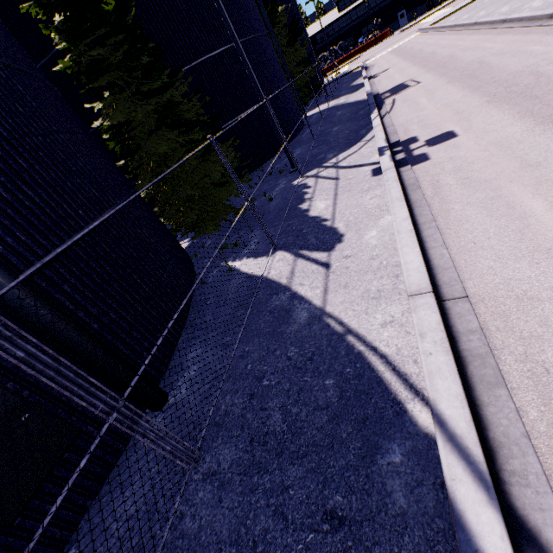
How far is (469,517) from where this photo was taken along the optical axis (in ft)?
7.02

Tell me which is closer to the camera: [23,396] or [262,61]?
[23,396]

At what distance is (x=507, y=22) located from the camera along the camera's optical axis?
1520 cm

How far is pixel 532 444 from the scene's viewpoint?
96.3 inches

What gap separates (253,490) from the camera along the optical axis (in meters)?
3.27

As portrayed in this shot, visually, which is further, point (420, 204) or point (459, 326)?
point (420, 204)

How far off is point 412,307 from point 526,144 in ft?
17.1

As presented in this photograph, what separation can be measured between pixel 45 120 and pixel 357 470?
8.15 m

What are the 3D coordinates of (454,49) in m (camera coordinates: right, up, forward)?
(10.87, 13.88, 16.92)

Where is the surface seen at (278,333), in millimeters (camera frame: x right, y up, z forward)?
(40, -1074, 5168)

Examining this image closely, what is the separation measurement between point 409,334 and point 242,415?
276 centimetres

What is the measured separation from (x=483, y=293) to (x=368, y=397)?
214 centimetres

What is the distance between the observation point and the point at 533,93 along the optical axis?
24.9 feet

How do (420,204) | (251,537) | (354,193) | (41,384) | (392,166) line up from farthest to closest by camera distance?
(354,193) > (392,166) > (420,204) > (41,384) > (251,537)

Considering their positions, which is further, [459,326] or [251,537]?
[459,326]

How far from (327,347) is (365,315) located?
34.1 inches

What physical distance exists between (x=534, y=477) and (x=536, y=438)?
367 mm

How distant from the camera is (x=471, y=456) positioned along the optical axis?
240 cm

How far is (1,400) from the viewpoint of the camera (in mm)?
3334

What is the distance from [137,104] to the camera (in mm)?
9078

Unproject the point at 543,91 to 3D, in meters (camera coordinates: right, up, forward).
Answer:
(7.17, 4.97, 7.41)

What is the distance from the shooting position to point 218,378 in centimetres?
488

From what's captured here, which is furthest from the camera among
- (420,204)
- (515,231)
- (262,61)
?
(262,61)
